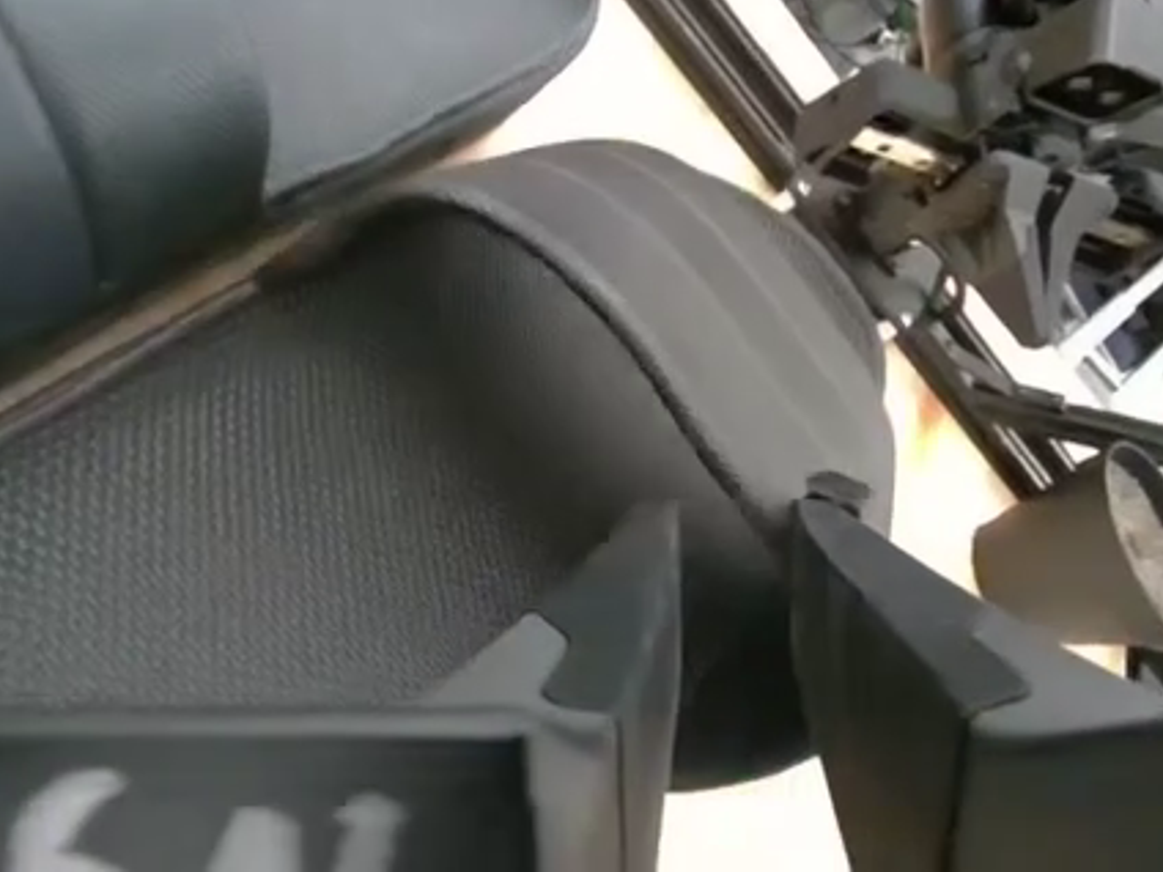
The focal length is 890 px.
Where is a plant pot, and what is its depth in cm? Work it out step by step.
Pixel: (1106, 593)
Edges: (1048, 490), (1138, 644)
Size in pixels = √((1138 - 1048)² + (644 - 490)²) = 178 px
Real size ≈ 9.7 cm
Depth = focal length × real size / size in pixels = 890 × 9.7 / 178 = 48.5 cm
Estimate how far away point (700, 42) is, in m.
0.595
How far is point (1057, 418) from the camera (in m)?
0.588
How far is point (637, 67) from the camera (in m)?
0.547
